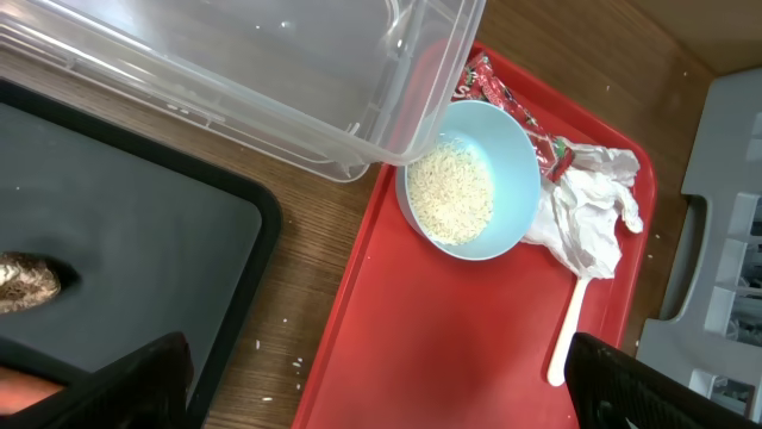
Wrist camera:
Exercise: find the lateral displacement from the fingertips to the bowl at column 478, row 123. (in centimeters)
7.7 centimeters to the right or so.

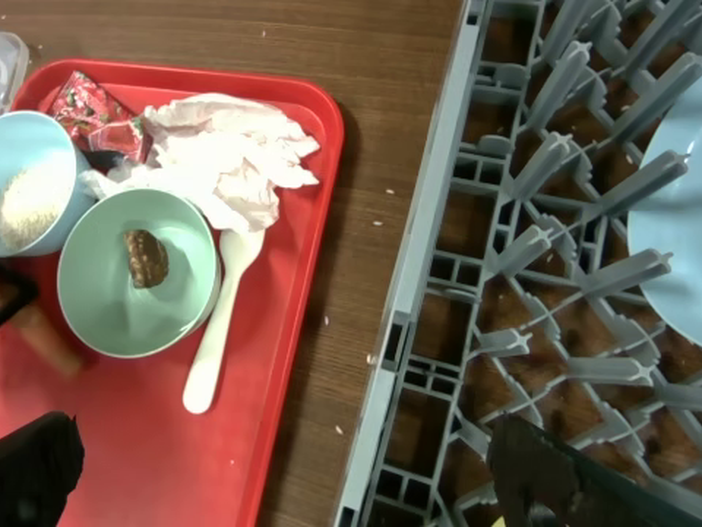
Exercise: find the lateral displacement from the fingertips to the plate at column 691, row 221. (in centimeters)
22.7 centimeters to the right or so.

